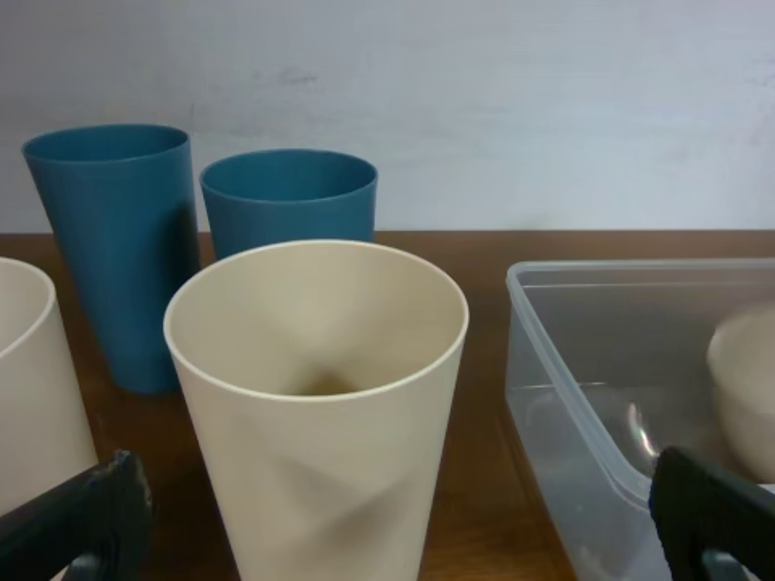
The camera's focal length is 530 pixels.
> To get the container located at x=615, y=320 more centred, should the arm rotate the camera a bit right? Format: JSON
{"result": "yes"}
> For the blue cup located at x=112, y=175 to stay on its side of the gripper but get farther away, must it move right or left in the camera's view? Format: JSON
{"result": "left"}
